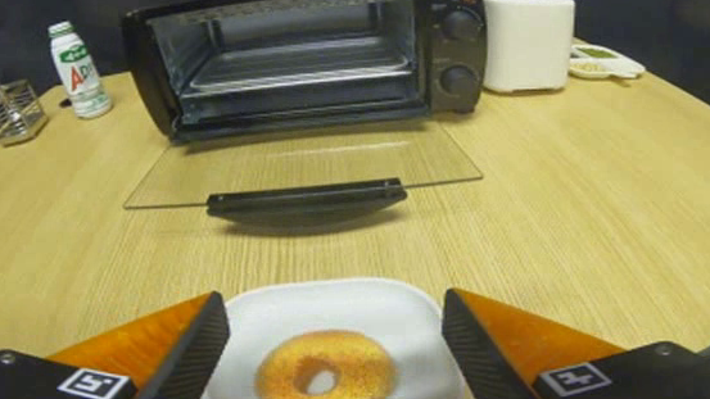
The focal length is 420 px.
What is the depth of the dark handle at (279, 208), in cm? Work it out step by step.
Real size ≈ 14.6 cm
Edge pixels: (209, 215), (406, 197)
Size in pixels = √((406 − 209)² + (215 − 197)²) = 198 px
Distance = focal length × real size ÷ size in pixels = 420 × 14.6 ÷ 198 = 31.0 cm
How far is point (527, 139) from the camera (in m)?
0.40
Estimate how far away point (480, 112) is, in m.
0.46
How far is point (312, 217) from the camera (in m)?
0.32
